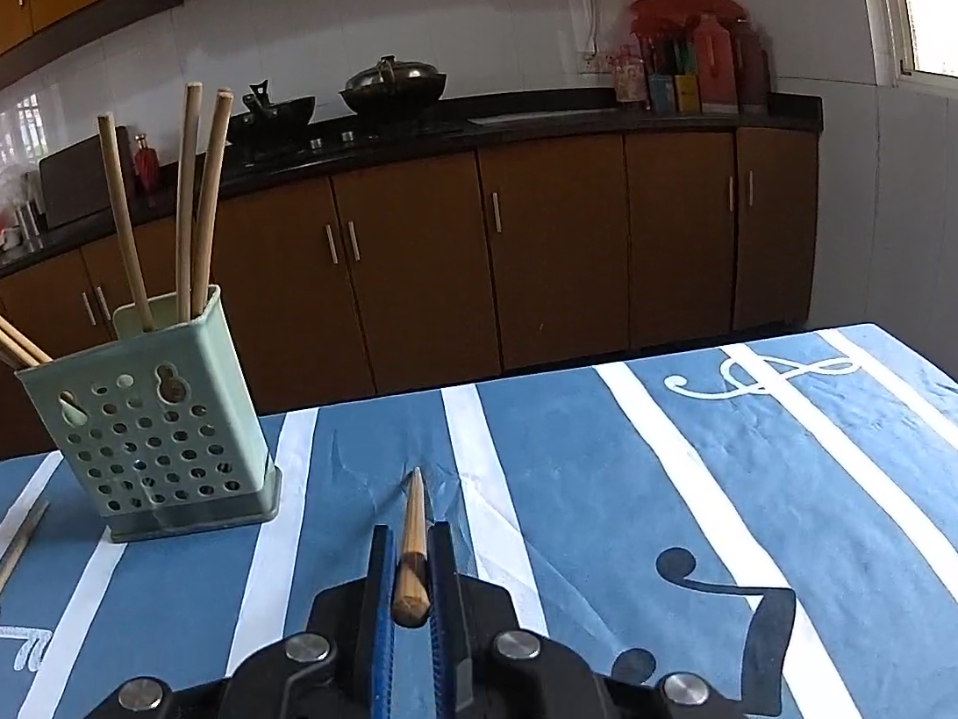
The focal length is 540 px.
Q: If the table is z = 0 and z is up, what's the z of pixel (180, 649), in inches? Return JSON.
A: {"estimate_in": 0.0}
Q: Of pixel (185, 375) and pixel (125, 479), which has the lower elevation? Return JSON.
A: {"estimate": "pixel (125, 479)"}
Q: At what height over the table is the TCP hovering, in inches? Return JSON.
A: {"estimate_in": 4.8}
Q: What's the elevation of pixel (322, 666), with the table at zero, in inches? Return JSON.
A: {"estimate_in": 6.0}
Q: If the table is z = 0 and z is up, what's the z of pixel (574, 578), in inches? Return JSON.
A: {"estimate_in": 0.0}
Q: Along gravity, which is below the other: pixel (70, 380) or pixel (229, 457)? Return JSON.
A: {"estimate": "pixel (229, 457)"}
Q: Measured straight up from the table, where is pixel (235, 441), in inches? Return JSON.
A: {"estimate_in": 2.4}
